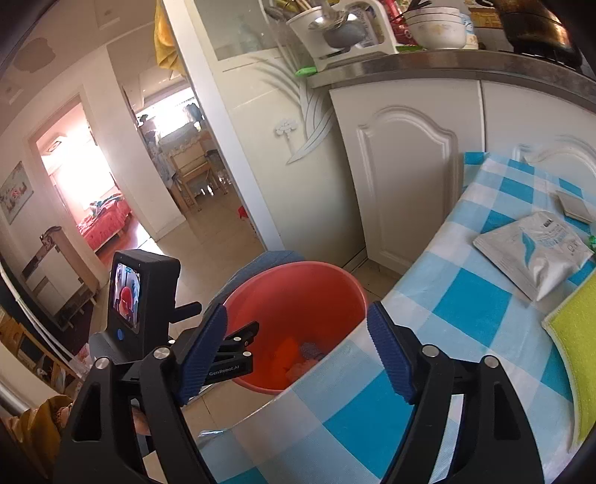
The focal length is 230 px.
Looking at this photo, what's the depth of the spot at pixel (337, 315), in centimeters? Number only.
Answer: 38.2
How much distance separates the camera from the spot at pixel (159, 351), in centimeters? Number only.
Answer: 6.7
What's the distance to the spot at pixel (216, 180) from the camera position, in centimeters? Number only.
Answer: 246.3
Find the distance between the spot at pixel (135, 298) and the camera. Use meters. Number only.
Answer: 0.132
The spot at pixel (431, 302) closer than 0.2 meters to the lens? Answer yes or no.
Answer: yes
